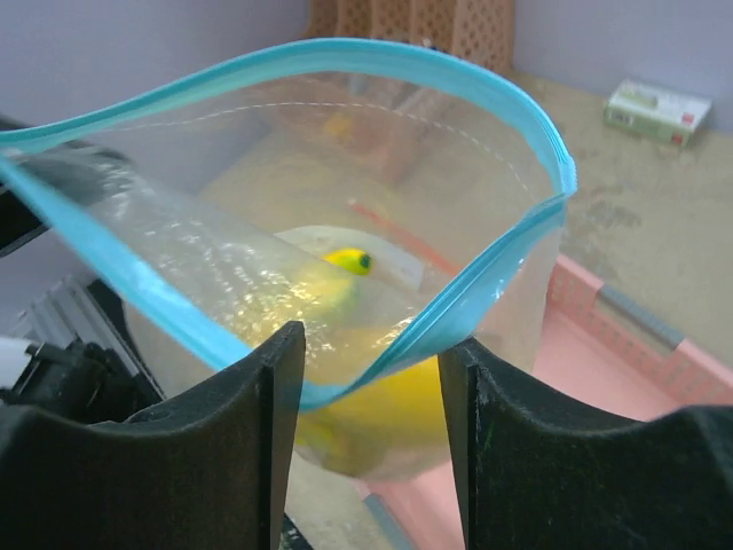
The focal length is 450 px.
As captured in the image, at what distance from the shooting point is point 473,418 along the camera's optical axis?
0.10 meters

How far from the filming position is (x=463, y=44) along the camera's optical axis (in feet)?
2.08

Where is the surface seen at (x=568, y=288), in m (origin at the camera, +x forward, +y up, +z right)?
(0.461, -0.007, 0.200)

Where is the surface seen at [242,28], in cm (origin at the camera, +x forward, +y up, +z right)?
(73.6, 41.8, -21.8)

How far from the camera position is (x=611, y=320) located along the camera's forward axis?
437mm

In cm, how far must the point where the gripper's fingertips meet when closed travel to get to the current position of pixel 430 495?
35.6

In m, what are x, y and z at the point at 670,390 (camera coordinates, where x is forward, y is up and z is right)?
(0.423, -0.104, 0.282)

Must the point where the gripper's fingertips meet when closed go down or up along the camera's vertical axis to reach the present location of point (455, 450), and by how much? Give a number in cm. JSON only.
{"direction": "down", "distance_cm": 2.9}

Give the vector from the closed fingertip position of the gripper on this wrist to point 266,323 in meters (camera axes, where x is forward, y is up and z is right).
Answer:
(0.023, 0.000, -0.040)

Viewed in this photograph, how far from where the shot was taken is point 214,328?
15.2cm

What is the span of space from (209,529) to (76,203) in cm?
15.4

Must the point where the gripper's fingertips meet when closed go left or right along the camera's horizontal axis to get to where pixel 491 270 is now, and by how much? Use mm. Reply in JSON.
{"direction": "right", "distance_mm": 34}

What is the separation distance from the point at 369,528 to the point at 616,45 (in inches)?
26.67

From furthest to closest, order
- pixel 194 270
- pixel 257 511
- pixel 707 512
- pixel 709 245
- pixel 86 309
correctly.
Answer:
pixel 86 309 → pixel 709 245 → pixel 194 270 → pixel 257 511 → pixel 707 512

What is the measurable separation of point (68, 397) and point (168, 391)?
13.3 centimetres

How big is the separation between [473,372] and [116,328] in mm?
700

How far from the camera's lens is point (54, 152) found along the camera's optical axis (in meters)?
0.17

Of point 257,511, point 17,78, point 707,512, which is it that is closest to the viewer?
point 707,512

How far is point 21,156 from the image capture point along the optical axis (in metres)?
0.17

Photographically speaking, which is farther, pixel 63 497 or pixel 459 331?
pixel 459 331

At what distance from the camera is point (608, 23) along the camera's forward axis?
0.59 metres

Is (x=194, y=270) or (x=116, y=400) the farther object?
(x=116, y=400)

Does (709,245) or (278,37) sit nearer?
(709,245)

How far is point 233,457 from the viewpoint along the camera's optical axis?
0.07 meters

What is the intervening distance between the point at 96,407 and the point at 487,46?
0.72 meters

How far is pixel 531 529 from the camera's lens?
0.223ft

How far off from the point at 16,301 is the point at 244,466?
82.8cm
